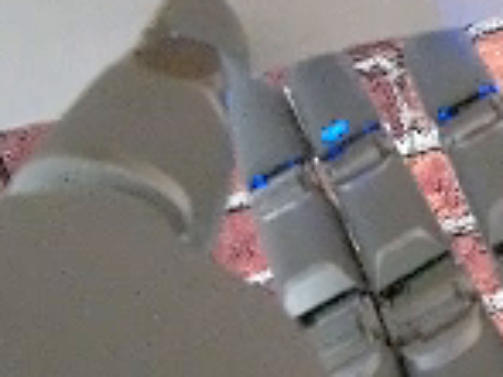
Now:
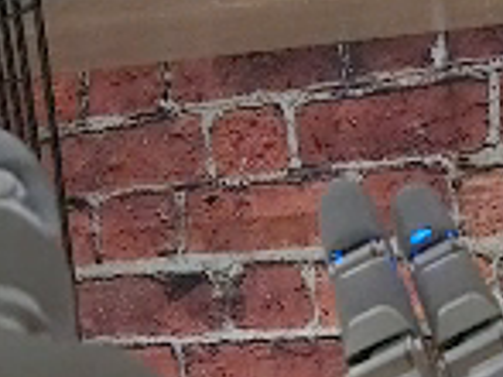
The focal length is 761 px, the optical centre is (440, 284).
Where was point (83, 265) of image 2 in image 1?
hidden
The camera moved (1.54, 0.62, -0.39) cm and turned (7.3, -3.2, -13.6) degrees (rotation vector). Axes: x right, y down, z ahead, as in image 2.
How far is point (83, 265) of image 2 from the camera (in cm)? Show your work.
Same point in image 1: hidden, so can't triangulate
Estimated depth ~ 78.0 cm
